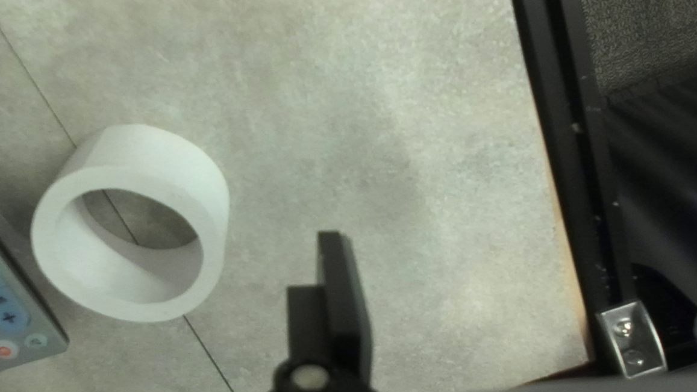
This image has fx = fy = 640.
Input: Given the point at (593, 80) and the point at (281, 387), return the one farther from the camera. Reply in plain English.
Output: Probably the point at (593, 80).
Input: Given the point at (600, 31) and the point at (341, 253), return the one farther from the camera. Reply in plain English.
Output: Probably the point at (600, 31).
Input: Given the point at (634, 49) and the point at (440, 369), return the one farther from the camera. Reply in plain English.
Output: Probably the point at (634, 49).
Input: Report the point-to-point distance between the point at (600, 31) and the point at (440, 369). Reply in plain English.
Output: Roughly 97.4 cm.
